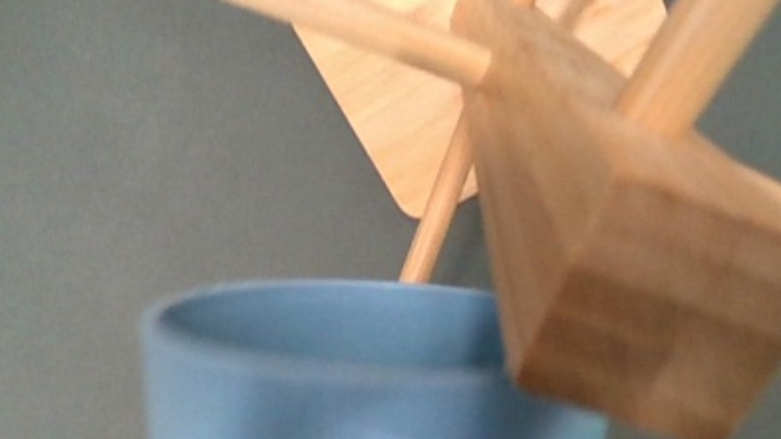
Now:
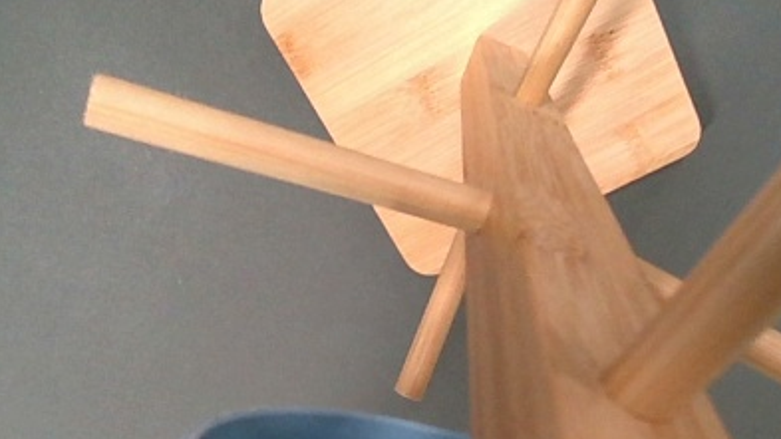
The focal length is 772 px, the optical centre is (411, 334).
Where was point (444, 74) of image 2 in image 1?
[434, 12]
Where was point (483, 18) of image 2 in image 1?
out of view
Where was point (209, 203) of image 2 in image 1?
[202, 155]
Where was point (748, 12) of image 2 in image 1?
out of view
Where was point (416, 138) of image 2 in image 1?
[408, 79]
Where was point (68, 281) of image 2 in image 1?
[59, 241]
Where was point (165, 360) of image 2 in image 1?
hidden
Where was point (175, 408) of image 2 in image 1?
hidden
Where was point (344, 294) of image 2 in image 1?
[339, 247]
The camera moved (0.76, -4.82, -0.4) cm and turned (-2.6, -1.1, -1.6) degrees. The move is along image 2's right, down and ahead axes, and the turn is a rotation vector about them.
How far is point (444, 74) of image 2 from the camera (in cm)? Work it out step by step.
Match in image 1: (434, 12)
Lens distortion: small
Corrected for the turn = (434, 12) rotated by (2.6, 1.1, 1.6) degrees = (459, -29)
Shift in y = -29 - 74 = -103 px
Pixels from centre = -29 - 334 = -363 px
Depth = (focal length * move down - pixels from centre * move ahead) / shift = (772 * (-4.82) - (-363) * (-0.4)) / (-103) = (-3721.04 - 145.2) / (-103) = -3866.24 / (-103) = 37.5 cm
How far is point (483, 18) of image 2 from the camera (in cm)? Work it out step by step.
Match in image 1: out of view, so can't triangulate
Depth ~ 35.8 cm
